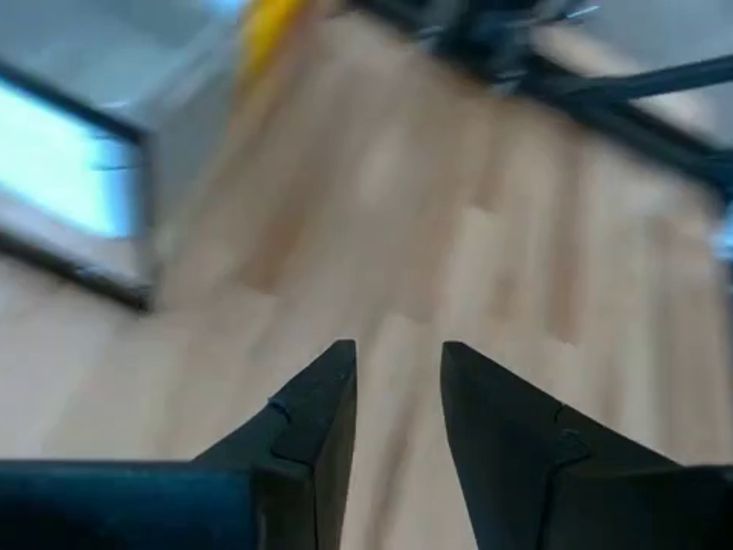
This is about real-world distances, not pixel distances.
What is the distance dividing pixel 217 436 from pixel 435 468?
0.155 meters

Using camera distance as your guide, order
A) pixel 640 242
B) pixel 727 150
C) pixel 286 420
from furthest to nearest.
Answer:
pixel 727 150, pixel 640 242, pixel 286 420

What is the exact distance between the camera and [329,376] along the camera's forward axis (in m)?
0.085

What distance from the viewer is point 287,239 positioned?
40.0cm

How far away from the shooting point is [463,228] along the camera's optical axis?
0.464 m

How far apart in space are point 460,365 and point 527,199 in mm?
456

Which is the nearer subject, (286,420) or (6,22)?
(286,420)

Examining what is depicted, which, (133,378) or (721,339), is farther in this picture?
(721,339)

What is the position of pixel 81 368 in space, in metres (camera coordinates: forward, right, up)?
(0.310, -0.181, -0.060)

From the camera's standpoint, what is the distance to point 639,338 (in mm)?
474

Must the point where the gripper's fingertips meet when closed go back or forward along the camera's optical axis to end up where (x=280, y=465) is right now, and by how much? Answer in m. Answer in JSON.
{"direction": "back", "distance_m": 0.052}

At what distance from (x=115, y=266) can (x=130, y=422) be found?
0.098 metres

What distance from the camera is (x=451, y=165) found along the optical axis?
1.631ft

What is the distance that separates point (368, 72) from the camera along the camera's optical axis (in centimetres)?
52.0

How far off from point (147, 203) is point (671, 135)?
638 mm

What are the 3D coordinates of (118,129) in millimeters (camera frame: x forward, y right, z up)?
(190, -96, 56)

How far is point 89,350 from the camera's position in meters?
0.316

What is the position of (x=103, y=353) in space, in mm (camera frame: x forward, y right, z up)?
(318, -171, -51)

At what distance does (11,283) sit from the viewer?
0.318 metres

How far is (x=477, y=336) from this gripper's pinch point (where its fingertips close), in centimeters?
31.9

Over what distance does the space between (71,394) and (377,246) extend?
9.79 inches

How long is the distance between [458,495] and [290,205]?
0.259 meters

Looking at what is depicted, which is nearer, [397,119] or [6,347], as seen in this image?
[6,347]

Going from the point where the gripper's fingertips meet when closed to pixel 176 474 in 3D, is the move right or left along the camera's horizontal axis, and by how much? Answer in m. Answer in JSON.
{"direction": "left", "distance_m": 0.023}

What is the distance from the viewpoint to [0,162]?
0.286 m

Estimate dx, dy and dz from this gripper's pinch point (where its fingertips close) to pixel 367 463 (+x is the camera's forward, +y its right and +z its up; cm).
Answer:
(23.1, -0.9, -11.1)

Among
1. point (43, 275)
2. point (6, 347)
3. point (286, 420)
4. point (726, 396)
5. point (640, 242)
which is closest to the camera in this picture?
point (286, 420)
